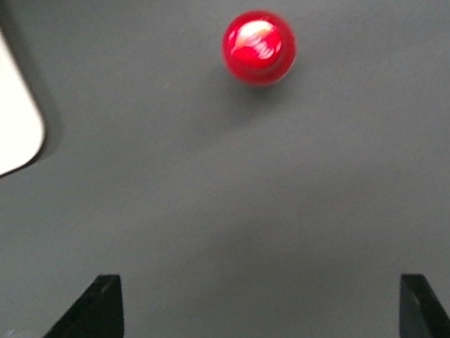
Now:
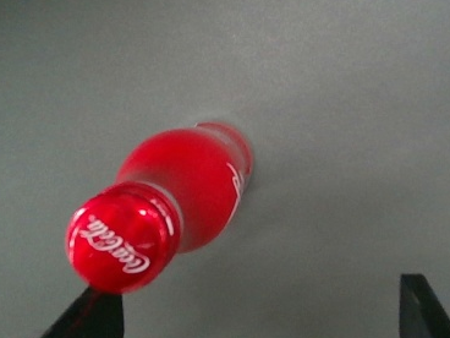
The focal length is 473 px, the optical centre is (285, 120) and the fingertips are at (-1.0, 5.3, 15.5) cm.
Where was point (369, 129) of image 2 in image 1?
[375, 38]
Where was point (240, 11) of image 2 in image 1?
out of view
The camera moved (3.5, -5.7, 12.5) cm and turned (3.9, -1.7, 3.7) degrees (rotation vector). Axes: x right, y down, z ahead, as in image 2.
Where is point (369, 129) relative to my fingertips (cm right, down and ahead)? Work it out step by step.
In image 1: (375, 38)
Lens distortion: small
Corrected for the turn = (375, 38) rotated by (-3.9, 1.7, -3.7) degrees = (384, 64)
Parallax in y = 64 - 129 = -65 px
Pixels from centre = 64 - 120 = -56 px
Depth = (focal length * move down - pixels from centre * move ahead) / parallax = (473 * (-5.7) - (-56) * 12.5) / (-65) = (-2696.1 - (-700)) / (-65) = -1996.1 / (-65) = 30.7 cm
Right of the camera = (x - centre x) * depth / focal length = (369 - 285) * 30.7 / 473 = 5.5 cm
Down from the camera = (y - centre y) * depth / focal length = (129 - 120) * 30.7 / 473 = 0.6 cm
Offset = (right, down, depth) - fingertips = (5.5, 0.6, 30.7) - (-1.0, 5.3, 15.5) = (6.5, -4.7, 15.2) cm
Would closing now pinch that exact spot? no
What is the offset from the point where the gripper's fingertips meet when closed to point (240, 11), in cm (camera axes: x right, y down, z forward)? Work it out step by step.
In image 1: out of view, so can't triangulate
Depth by eye ≈ 30.1 cm
Right of the camera = (x - centre x) * depth / focal length = (240 - 285) * 30.1 / 473 = -2.9 cm
Down from the camera = (y - centre y) * depth / focal length = (11 - 120) * 30.1 / 473 = -6.9 cm
Offset = (right, down, depth) - fingertips = (-2.9, -6.9, 30.1) - (-1.0, 5.3, 15.5) = (-1.9, -12.2, 14.6) cm
Would closing now pinch that exact spot? no
